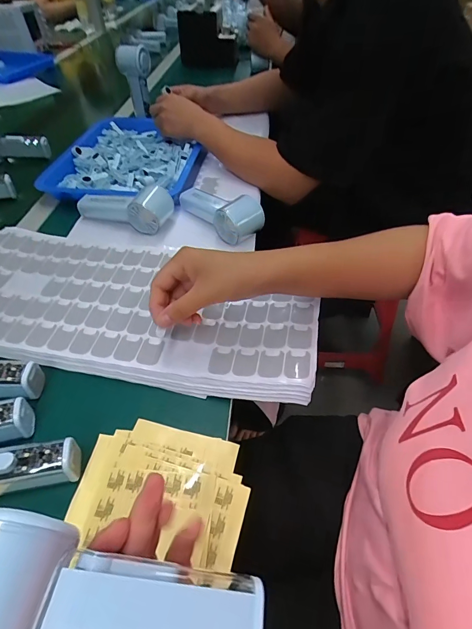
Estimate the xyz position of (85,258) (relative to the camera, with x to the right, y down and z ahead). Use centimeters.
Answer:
(-21.0, -7.9, 49.1)

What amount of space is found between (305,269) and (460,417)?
0.616 ft

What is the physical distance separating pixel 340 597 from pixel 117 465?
0.828 feet

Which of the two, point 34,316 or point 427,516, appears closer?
point 427,516

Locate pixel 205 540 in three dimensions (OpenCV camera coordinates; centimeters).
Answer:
(-2.4, 17.8, 27.6)

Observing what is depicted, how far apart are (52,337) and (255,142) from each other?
1.600 ft

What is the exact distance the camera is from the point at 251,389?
13.61 inches

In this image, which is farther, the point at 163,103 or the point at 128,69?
the point at 128,69

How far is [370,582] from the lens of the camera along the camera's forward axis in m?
0.305

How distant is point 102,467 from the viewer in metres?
0.318

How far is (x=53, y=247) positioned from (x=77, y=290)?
0.108 m

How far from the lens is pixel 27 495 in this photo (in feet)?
0.985

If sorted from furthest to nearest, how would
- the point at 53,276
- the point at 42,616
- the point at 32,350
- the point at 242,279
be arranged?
the point at 53,276
the point at 32,350
the point at 242,279
the point at 42,616

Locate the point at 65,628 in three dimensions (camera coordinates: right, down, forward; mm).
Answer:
(-74, 135, 151)

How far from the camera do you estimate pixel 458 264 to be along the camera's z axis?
318 mm

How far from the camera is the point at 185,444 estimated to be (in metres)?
0.332

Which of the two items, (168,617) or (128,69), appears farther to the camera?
(128,69)

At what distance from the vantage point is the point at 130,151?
724 mm

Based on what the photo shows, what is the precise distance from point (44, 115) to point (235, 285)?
1.699 metres

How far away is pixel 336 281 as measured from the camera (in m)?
0.365

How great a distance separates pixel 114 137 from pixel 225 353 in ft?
2.115

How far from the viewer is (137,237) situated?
0.561m

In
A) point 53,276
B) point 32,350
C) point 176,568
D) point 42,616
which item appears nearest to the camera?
point 42,616
